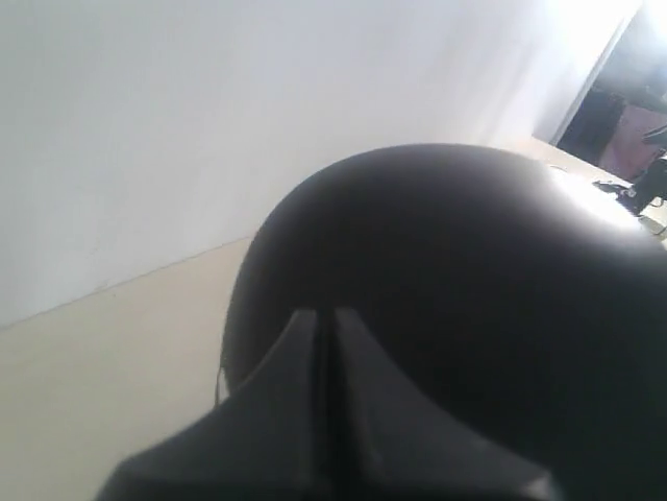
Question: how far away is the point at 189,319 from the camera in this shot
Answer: ~0.645 meters

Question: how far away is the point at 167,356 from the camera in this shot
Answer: ~0.585 meters

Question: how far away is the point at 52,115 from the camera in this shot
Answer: ~0.458 meters

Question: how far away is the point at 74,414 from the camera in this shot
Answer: ~0.495 meters

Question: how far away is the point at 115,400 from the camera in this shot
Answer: ~0.520 meters

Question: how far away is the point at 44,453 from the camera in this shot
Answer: ~0.455 meters

